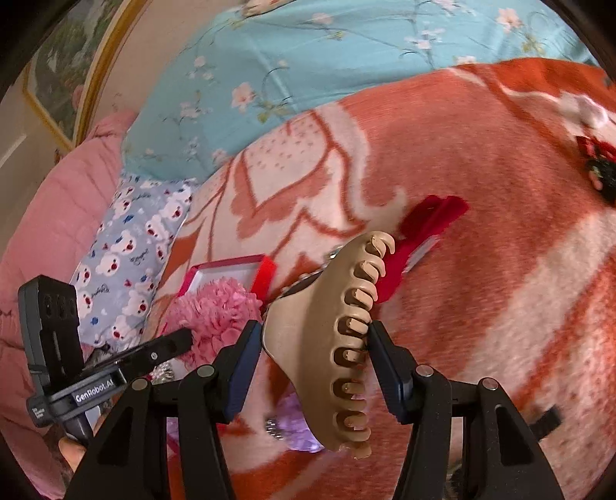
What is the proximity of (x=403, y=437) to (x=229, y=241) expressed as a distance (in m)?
0.403

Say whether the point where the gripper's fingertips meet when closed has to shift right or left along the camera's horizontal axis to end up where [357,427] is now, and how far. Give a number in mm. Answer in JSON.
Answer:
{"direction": "right", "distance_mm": 19}

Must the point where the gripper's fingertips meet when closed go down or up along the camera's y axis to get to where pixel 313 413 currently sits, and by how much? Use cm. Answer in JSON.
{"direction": "down", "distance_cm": 3.3}

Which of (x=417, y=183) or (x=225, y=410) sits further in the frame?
(x=417, y=183)

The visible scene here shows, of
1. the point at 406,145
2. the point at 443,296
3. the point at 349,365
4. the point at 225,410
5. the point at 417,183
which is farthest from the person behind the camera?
the point at 406,145

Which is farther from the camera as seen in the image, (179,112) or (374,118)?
(179,112)

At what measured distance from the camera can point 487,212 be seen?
6.66 inches

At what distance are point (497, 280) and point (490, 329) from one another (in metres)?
0.038

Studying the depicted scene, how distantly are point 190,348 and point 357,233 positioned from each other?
0.220m

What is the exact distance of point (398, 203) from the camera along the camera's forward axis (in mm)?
255

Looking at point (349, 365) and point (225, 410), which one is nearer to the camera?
point (225, 410)

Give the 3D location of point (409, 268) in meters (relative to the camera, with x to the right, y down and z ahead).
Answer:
(0.085, 0.004, 0.197)

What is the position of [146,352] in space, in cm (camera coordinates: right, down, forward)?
(-12.3, 6.6, 13.5)

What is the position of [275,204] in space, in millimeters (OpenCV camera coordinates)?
(-63, -99, 386)

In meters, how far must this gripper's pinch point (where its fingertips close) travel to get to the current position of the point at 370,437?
0.098

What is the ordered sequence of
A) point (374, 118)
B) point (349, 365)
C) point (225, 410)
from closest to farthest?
point (225, 410)
point (349, 365)
point (374, 118)

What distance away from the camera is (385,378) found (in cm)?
8.1

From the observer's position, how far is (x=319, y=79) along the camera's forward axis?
13.28 inches

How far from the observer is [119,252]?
1.472 ft

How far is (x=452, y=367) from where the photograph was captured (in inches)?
5.17

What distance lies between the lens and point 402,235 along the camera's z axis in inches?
8.69

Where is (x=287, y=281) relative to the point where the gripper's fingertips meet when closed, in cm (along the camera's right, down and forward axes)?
(-3.3, -1.5, 16.2)

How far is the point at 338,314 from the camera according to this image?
0.112 m

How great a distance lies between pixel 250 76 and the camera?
1.121ft

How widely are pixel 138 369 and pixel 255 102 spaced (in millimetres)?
485

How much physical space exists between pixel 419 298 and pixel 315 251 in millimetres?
150

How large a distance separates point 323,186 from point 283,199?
75mm
